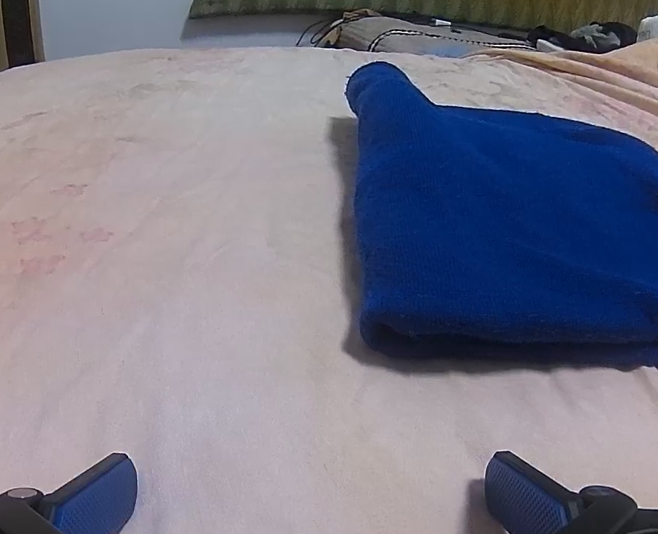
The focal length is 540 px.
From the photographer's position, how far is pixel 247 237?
0.858 feet

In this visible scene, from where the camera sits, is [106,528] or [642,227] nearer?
[106,528]

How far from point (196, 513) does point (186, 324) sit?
8.5 centimetres

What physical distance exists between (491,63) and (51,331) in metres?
0.71

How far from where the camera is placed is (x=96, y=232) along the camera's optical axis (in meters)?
0.26

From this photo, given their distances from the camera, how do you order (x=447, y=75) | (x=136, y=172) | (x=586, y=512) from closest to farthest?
(x=586, y=512) → (x=136, y=172) → (x=447, y=75)

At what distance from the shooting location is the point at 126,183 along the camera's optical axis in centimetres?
31.1

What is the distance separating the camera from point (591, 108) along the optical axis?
0.56 meters

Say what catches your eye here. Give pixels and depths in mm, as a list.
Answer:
- pink bedsheet (102, 282): 222 mm

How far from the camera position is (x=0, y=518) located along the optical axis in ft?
0.23

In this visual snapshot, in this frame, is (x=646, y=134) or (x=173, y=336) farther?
(x=646, y=134)

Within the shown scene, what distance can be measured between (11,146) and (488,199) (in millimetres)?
360

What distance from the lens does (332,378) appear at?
0.600 ft

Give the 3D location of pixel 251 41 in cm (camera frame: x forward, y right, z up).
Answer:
(141.9, -21.2, 64.0)

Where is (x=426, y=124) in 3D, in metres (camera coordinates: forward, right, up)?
(0.282, 0.053, 0.077)

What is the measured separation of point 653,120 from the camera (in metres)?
0.54

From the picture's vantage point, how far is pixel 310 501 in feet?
0.46

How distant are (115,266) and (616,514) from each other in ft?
0.72
